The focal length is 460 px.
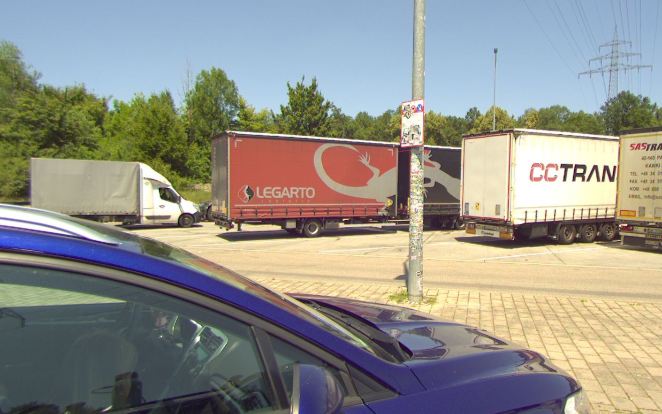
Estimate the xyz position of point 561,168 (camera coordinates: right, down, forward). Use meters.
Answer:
(8.58, -1.37, 16.75)

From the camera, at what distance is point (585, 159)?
1733cm

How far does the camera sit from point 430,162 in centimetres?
2190

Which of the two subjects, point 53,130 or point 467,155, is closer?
point 467,155

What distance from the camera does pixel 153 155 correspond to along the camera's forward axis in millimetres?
37117

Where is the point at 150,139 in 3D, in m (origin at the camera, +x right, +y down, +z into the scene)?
(-14.10, -5.10, 37.16)

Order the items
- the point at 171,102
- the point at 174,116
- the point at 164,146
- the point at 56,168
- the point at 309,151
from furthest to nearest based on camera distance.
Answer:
the point at 171,102, the point at 174,116, the point at 164,146, the point at 56,168, the point at 309,151

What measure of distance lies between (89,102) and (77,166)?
2640cm

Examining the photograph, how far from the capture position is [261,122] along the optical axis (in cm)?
4386

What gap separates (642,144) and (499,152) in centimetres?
466

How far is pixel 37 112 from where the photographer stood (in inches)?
1434

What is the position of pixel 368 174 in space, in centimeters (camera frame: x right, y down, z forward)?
(167, -136, 2042)

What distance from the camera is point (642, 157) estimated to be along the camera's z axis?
15.0 m

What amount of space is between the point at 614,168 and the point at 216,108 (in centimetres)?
3347

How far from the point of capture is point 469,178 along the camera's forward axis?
17.1 metres

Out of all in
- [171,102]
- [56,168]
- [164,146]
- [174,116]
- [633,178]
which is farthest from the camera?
[171,102]

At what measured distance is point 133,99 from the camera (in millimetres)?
44804

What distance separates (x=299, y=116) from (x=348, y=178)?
2535 centimetres

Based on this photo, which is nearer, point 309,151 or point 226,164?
point 226,164

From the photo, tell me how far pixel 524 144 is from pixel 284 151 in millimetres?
9005

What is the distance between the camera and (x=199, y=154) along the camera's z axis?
41987mm

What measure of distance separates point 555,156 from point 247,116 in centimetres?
3130

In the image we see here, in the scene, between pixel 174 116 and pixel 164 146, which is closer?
pixel 164 146
